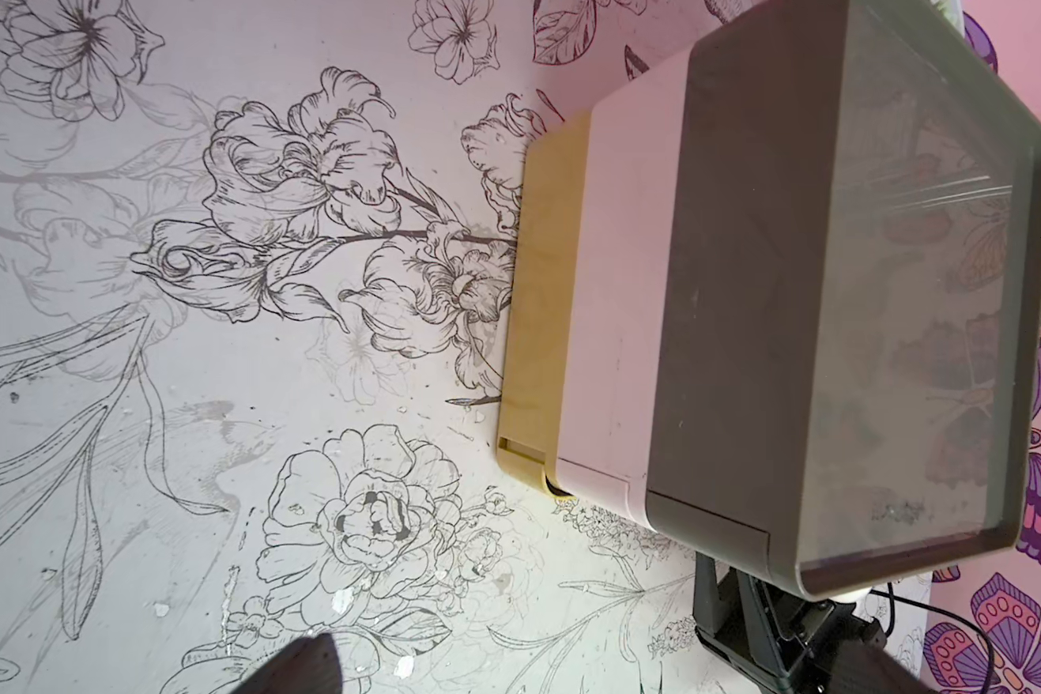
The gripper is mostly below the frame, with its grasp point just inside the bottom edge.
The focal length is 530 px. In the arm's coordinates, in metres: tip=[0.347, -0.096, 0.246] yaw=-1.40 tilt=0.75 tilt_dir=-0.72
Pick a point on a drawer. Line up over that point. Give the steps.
Drawer: pixel (824, 273)
Spot straight below the gripper: (335, 462)
Error right in the image ≈ 0.106 m
Error up in the image ≈ 0.077 m
Image right, in the arm's axes = (cos(yaw), sin(yaw)) = (cos(-1.40), sin(-1.40)) = (0.170, -0.985)
Image up, in the arm's axes = (-sin(yaw), cos(yaw)) = (0.985, 0.170)
Move = error right × image right + error up × image up = 0.106 × (0.170, -0.985) + 0.077 × (0.985, 0.170) = (0.094, -0.091) m
Goal = tip + move = (0.347, -0.096) + (0.094, -0.091) = (0.441, -0.187) m
Distance to move = √(0.094² + (-0.091)²) = 0.131 m
Already lined up (within 0.02 m)? 0.131 ≥ 0.02, so no
